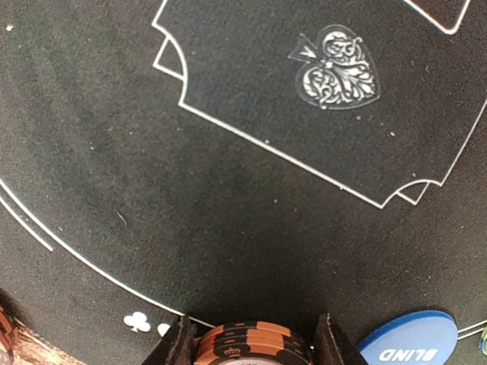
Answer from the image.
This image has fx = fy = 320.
the blue marker disc located at (409, 347) distance from viewpoint = 10 cm
planar end effector move to the blue marker disc located at (409, 347) = Right 6 cm, down 1 cm
